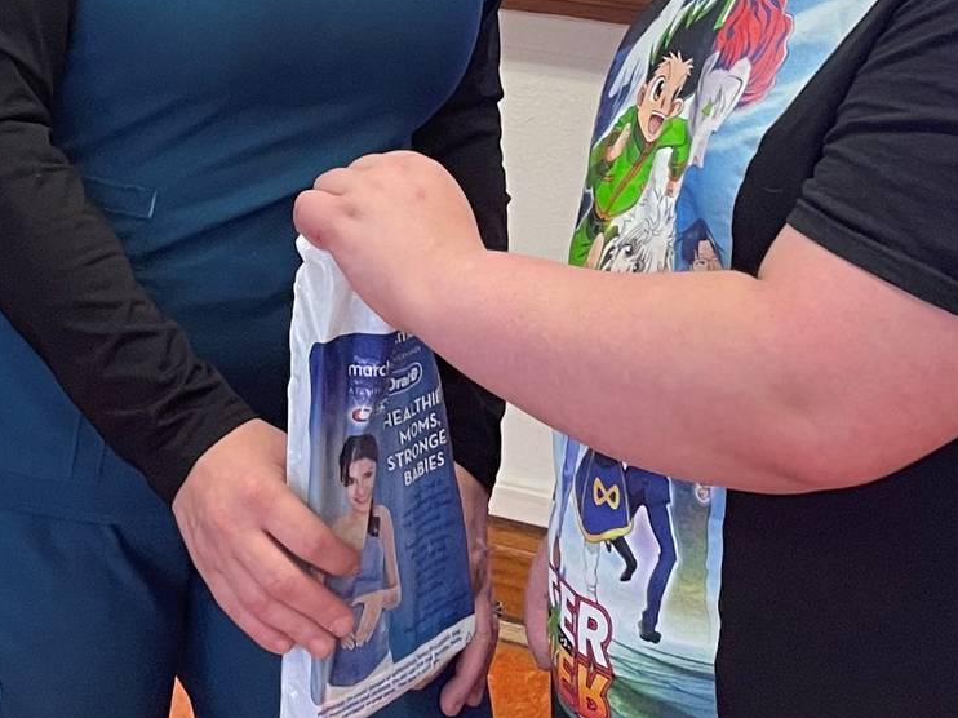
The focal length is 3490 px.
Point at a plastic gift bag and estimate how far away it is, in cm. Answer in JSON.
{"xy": [372, 506], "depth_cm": 204.3}
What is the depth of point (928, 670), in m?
1.799
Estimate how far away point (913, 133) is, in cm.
172.3
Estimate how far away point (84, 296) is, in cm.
205.0
